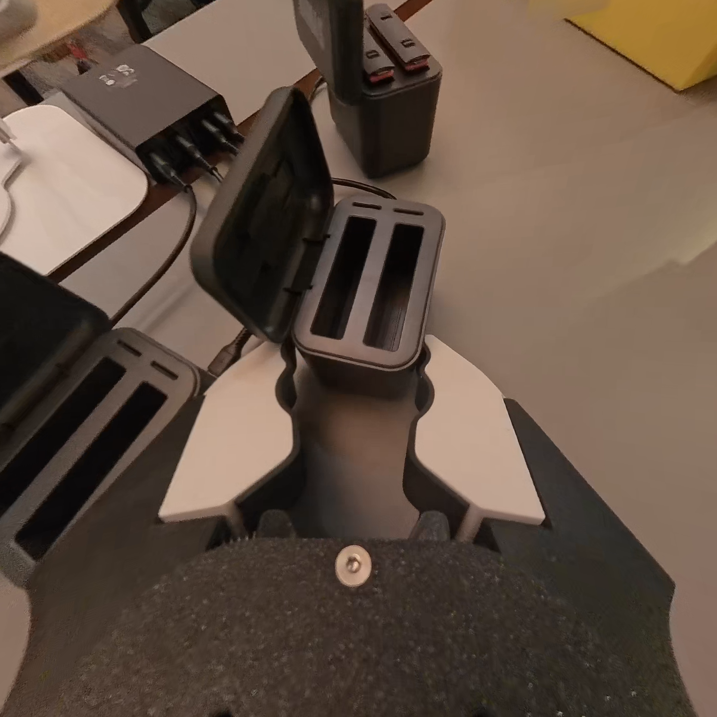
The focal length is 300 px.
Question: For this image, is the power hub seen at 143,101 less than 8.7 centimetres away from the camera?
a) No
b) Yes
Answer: a

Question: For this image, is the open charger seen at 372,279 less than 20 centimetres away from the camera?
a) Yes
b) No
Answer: a

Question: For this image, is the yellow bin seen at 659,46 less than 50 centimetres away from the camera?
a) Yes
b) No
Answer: a

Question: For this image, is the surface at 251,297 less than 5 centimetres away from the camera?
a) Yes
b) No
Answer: b

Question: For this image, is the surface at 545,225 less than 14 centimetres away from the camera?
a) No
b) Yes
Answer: a

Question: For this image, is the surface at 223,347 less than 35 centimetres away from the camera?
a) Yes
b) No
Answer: a

